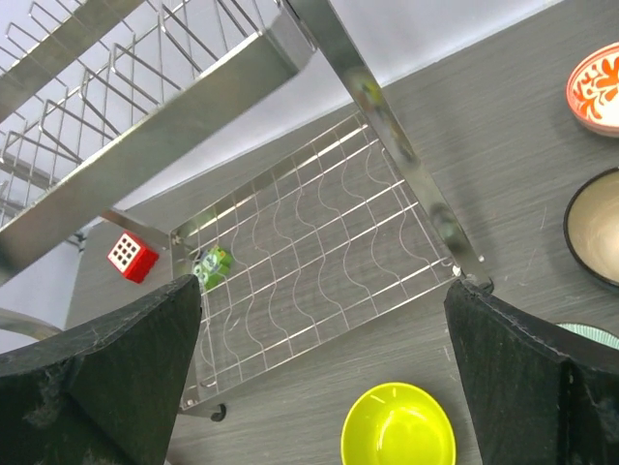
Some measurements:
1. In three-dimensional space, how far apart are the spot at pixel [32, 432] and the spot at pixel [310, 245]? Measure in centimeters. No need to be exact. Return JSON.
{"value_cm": 54}
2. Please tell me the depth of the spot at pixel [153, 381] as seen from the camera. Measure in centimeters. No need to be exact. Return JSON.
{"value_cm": 11}
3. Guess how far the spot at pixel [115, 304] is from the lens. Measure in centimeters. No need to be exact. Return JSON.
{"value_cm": 79}
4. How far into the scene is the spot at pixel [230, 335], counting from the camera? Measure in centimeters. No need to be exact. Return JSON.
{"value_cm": 61}
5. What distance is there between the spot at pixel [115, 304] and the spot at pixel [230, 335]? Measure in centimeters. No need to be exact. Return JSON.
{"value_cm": 30}
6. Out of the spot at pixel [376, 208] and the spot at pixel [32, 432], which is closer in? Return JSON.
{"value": "spot at pixel [32, 432]"}
